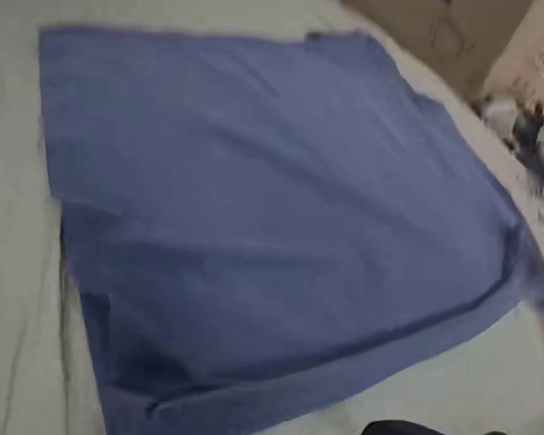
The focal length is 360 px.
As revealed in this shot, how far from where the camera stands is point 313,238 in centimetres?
29.4

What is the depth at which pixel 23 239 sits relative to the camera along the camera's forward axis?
0.633ft

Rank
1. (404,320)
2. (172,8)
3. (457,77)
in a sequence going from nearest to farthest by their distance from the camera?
(404,320)
(172,8)
(457,77)

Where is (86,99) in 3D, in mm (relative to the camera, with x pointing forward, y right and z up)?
(300, -169, 119)

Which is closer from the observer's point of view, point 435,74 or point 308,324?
point 308,324

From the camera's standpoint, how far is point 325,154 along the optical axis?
37.8cm

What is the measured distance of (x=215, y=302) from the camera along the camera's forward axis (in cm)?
22.0

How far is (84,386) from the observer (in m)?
0.16

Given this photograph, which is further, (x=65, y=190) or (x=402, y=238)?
(x=402, y=238)

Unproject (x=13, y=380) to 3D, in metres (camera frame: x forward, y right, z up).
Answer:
(0.140, -0.132, -0.086)

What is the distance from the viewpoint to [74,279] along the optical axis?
191 mm

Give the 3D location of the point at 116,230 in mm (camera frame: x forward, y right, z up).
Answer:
(221, -101, -8)

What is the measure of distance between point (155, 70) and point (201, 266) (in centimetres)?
25.3

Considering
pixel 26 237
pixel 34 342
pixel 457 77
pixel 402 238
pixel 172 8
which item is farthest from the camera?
pixel 457 77

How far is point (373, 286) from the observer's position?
29.3 centimetres

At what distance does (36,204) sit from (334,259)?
0.23m

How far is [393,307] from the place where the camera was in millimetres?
290

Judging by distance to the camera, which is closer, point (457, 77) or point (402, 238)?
point (402, 238)

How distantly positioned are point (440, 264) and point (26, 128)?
415 millimetres

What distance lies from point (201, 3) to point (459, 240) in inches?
22.32

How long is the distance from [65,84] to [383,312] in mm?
362

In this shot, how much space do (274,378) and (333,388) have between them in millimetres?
43

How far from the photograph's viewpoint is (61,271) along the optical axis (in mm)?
191
